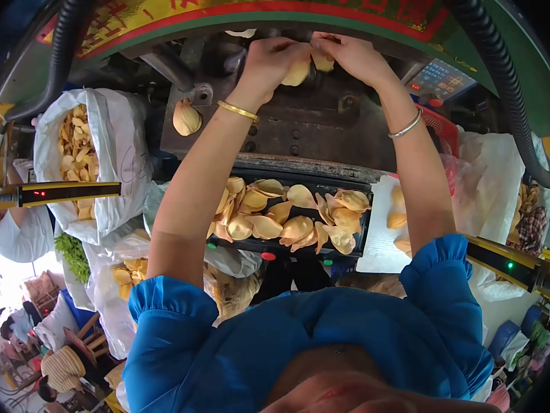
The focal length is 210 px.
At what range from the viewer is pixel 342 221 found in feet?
1.590

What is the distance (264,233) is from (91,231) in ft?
1.820

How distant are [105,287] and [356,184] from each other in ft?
3.499

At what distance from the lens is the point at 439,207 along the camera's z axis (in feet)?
0.731

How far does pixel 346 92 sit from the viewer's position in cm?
29.2

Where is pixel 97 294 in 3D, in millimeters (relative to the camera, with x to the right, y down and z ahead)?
(-729, 366, 591)

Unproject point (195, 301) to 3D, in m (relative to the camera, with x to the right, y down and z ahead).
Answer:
(-0.083, 0.102, 0.199)

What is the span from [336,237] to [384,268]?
0.670 feet

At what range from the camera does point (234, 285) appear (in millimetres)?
795

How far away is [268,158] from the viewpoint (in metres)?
0.437

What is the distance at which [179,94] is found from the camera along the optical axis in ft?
1.299

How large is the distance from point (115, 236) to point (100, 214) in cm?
46.2

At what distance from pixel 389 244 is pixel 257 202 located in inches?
15.87

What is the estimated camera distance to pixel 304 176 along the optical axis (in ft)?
1.686

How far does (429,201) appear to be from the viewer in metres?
0.227

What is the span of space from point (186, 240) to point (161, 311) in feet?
0.311

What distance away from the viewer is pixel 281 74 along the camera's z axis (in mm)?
224

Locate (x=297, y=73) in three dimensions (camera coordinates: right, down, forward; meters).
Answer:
(0.033, -0.186, 0.254)

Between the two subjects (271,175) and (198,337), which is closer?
(198,337)
